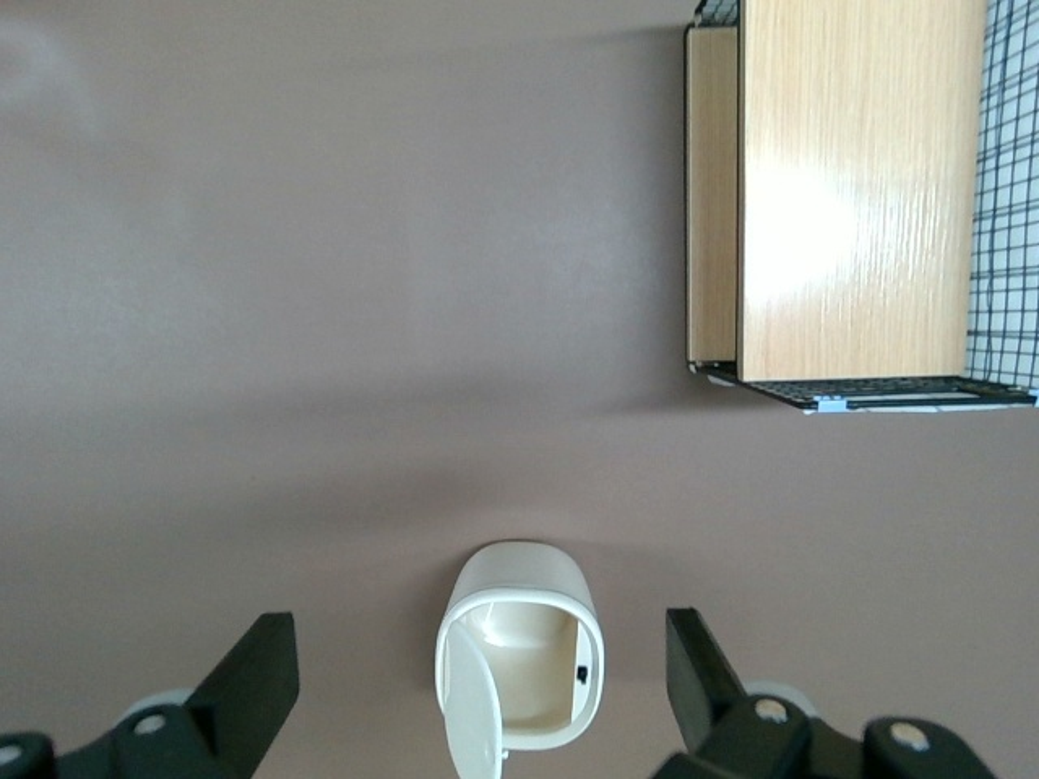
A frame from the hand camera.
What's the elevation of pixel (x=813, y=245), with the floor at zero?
15cm

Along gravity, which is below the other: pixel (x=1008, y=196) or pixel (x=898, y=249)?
Pixel (x=898, y=249)

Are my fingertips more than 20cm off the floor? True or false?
True

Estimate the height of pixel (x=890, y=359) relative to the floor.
15cm

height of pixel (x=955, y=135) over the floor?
15cm

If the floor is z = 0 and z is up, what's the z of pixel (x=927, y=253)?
15cm

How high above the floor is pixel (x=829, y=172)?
15cm

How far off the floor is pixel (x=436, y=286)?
0cm

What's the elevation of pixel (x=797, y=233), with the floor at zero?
15cm

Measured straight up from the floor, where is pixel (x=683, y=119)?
0cm

